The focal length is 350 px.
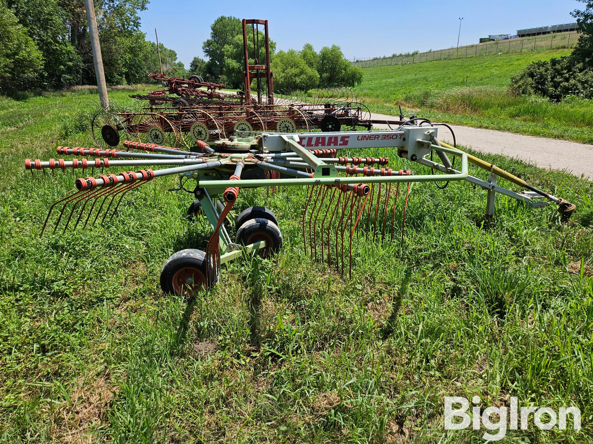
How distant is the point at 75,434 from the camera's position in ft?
6.81

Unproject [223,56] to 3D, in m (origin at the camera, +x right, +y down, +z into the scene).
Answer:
(-13.06, -29.70, 62.75)

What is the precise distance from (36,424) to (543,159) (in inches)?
369

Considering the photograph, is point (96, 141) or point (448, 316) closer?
point (448, 316)

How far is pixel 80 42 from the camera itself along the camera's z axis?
36.8m

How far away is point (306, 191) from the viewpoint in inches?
230

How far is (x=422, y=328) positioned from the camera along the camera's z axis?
277cm

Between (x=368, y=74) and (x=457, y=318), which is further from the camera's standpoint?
(x=368, y=74)

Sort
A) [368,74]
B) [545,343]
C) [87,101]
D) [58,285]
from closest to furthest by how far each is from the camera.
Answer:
1. [545,343]
2. [58,285]
3. [87,101]
4. [368,74]

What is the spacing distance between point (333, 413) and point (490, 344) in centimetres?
141

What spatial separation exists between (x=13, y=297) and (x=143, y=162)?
1.63 meters

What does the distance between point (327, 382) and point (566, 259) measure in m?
3.01

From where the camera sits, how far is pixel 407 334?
2822 millimetres

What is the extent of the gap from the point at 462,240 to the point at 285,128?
657 centimetres

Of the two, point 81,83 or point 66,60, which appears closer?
point 66,60

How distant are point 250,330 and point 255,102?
32.3 feet

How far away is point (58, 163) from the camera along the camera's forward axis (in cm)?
265

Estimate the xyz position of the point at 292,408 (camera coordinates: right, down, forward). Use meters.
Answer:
(-0.03, 1.18, 2.21)

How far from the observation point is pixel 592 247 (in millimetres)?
3818

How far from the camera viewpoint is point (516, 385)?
2318 millimetres

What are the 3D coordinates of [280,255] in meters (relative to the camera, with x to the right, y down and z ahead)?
(-0.17, 0.36, 3.78)

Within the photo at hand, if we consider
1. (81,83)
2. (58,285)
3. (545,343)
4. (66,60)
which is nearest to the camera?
(545,343)

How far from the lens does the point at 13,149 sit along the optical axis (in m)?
8.48
